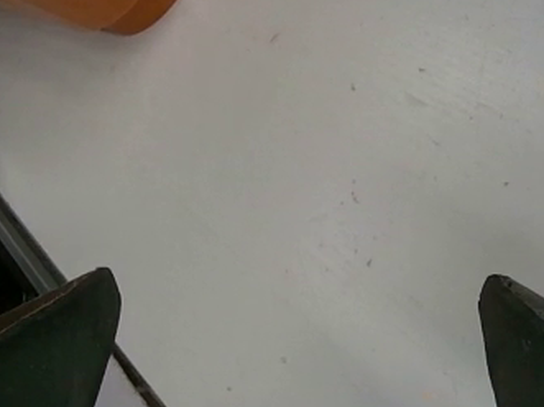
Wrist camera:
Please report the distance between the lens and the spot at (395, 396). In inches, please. ~10.8 inches.
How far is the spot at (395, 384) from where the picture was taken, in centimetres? ~27.4 centimetres.
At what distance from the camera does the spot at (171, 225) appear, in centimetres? ~38.6 centimetres.
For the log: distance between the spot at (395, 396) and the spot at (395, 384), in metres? ~0.005 metres.
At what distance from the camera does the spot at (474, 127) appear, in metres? ~0.276 metres.
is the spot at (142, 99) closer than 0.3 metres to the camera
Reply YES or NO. NO.
